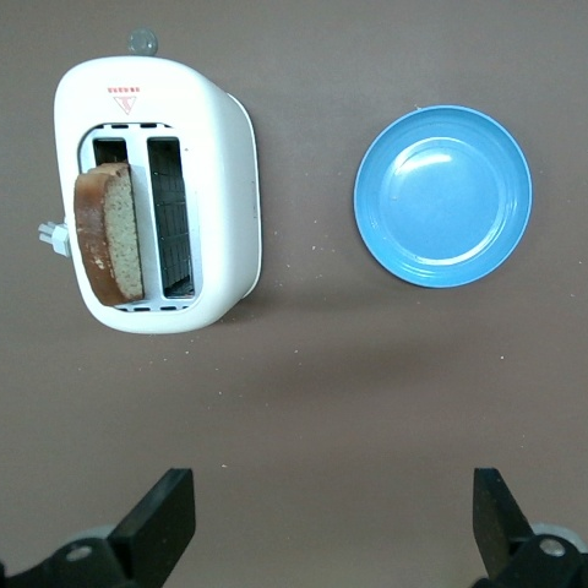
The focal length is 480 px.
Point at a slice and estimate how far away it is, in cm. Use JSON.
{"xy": [107, 232], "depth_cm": 33.1}
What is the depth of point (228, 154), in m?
0.399
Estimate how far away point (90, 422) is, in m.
0.584
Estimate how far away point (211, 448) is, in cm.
60.1
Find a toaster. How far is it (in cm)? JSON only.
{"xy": [147, 113], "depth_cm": 36.3}
